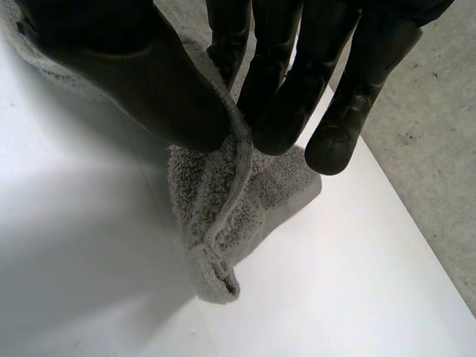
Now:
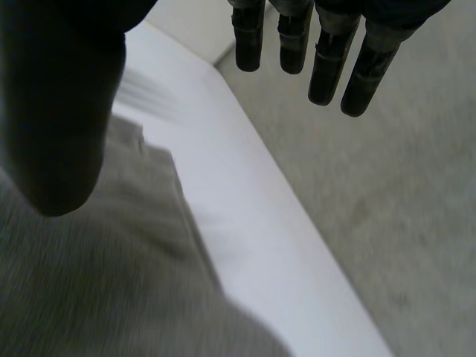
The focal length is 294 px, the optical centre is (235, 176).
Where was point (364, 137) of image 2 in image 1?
out of view
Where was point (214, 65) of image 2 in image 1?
out of view
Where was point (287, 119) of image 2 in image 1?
out of view
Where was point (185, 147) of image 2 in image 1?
out of view
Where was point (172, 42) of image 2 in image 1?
out of view
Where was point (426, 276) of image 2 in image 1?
[434, 111]
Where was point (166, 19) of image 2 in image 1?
out of view
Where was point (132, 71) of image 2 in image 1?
out of view
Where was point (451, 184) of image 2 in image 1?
out of view
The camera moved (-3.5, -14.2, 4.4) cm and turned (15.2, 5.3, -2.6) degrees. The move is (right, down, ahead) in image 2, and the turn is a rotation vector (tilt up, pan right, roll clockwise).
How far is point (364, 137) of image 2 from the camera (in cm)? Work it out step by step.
Same point in image 1: out of view, so can't triangulate
Depth: about 63.7 cm
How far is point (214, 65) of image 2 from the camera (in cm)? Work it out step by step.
Same point in image 1: out of view, so can't triangulate
Depth: about 90.1 cm
